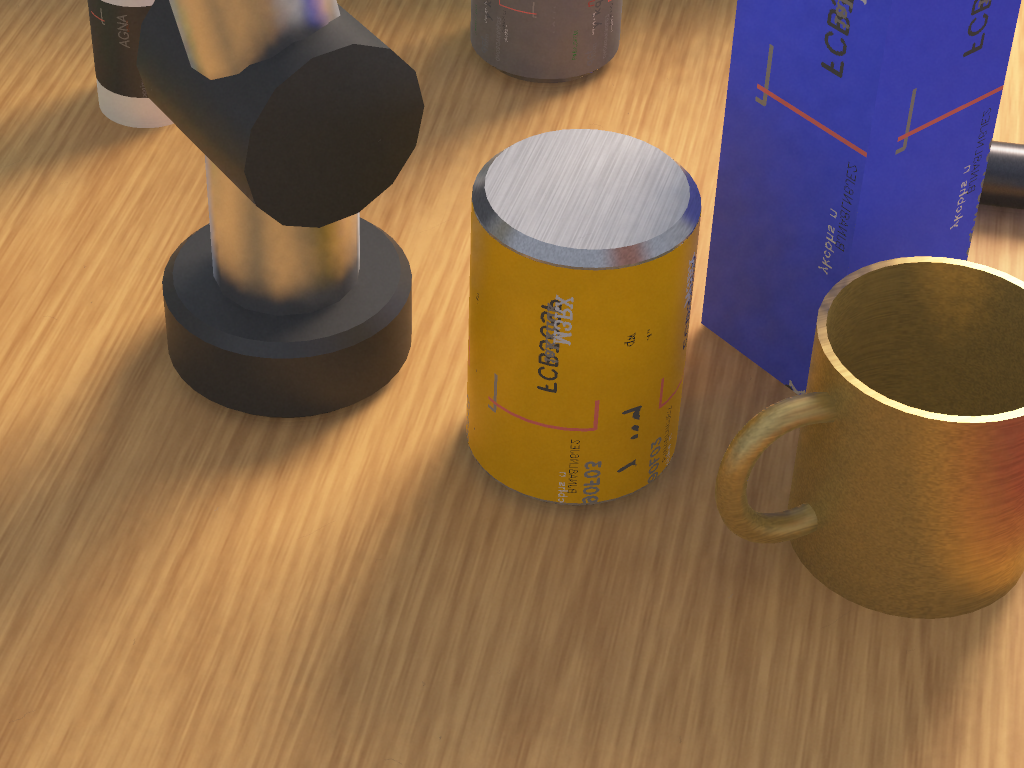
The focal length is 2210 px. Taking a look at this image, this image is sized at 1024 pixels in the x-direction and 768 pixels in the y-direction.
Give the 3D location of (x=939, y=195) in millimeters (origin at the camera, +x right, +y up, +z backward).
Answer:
(148, 65, -765)

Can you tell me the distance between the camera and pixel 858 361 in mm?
746

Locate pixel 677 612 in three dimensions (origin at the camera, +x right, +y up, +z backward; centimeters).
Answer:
(5.4, -7.4, -72.0)

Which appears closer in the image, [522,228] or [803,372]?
[522,228]

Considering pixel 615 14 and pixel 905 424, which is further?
pixel 615 14

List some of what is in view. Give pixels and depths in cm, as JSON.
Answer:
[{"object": "mug", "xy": [892, 465], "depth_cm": 68.2}]

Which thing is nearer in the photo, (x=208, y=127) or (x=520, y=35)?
(x=208, y=127)

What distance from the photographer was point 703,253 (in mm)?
866

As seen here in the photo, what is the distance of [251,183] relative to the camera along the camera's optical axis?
2.327ft

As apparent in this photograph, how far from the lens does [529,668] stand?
69.9cm

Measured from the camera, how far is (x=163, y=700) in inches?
26.96

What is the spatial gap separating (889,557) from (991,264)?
0.661 ft

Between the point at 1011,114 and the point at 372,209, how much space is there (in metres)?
0.281

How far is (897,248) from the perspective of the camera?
76.6 cm

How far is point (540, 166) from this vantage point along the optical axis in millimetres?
717

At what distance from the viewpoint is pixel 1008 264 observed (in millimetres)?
867

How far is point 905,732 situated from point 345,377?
0.756ft

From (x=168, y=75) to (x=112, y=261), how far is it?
5.35 inches
